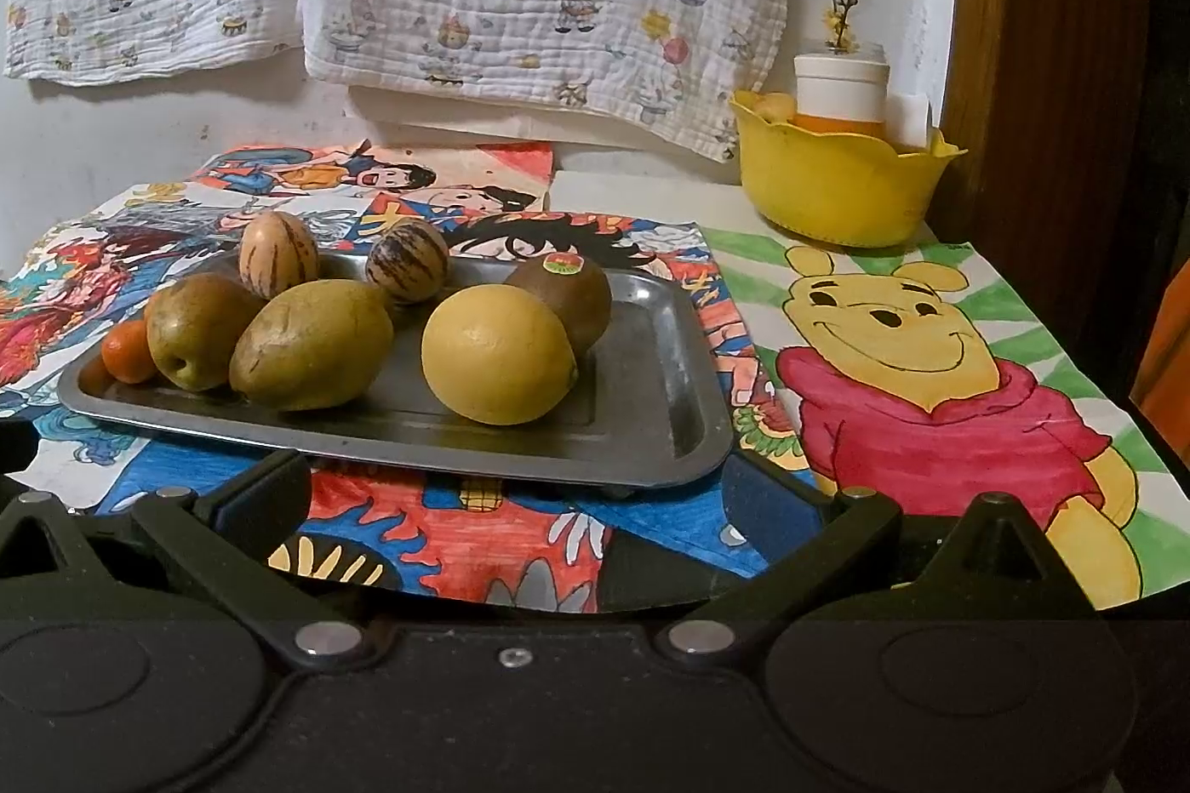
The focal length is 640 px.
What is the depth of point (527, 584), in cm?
18.5
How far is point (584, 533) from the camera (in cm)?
20.6
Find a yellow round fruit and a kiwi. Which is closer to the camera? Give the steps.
Yellow round fruit: pixel (497, 354), depth ≈ 24.1 cm
Kiwi: pixel (573, 285), depth ≈ 28.6 cm
Comparison: 24.1 < 28.6
Closer to the camera: yellow round fruit
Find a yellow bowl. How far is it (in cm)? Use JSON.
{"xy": [838, 189], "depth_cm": 43.0}
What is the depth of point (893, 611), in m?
0.054
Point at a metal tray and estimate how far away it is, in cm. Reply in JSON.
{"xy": [643, 419], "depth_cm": 26.7}
